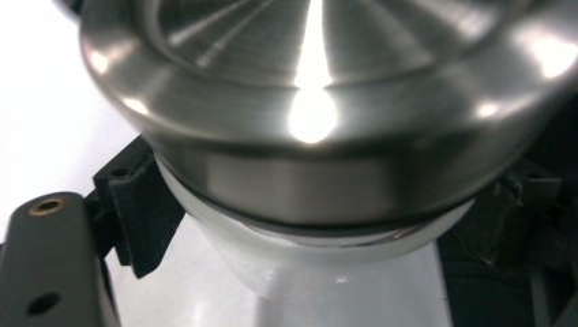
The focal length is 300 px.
- What's the distance from my viewpoint to pixel x=201, y=300?
(1) 34.4 cm (2) 17.3 cm
- (2) 17.3 cm
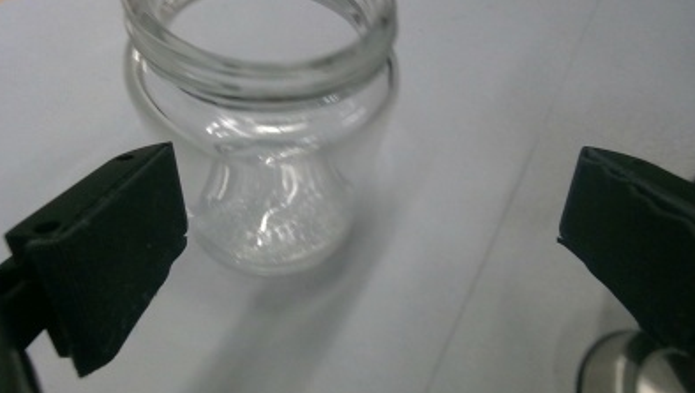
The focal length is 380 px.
- What's the distance from my viewpoint to pixel x=429, y=23?
(1) 14.4 cm (2) 26.4 cm
- (2) 26.4 cm
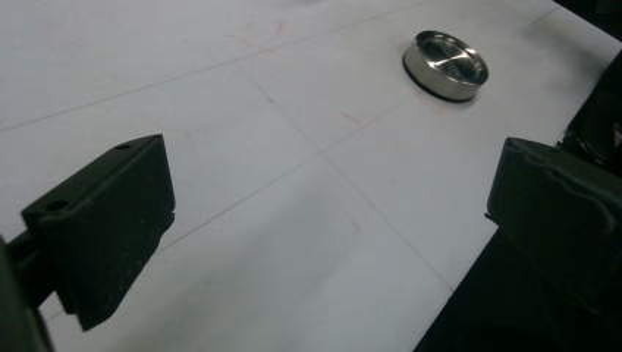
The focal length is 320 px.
- What's the distance from my viewpoint to the round metal lid at pixel x=446, y=65?
(1) 57.8 cm (2) 12.0 cm (3) 26.4 cm
- (3) 26.4 cm
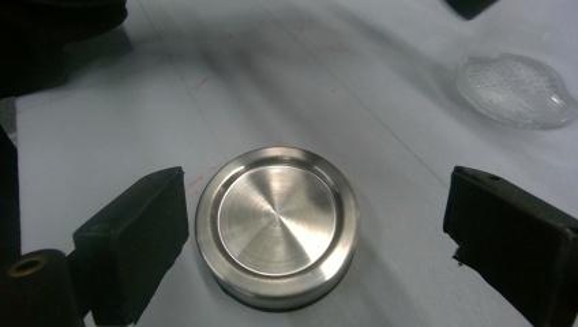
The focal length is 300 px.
- What's the distance from my viewpoint to the lid at pixel x=276, y=221?
(1) 5.9 cm (2) 12.7 cm
- (2) 12.7 cm
